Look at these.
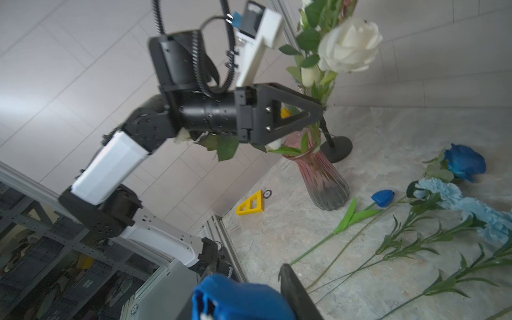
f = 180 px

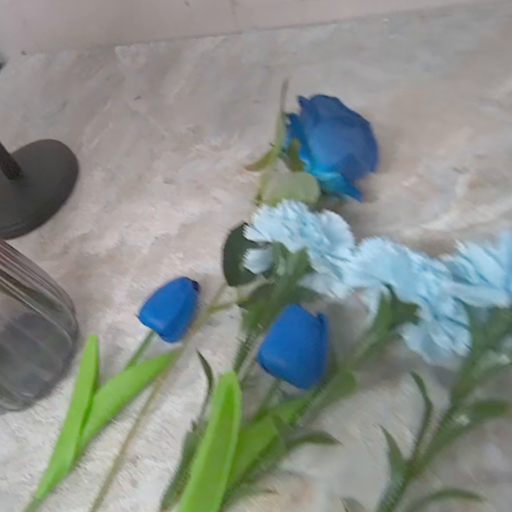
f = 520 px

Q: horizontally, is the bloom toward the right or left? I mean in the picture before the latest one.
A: right
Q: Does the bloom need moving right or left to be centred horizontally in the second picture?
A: left
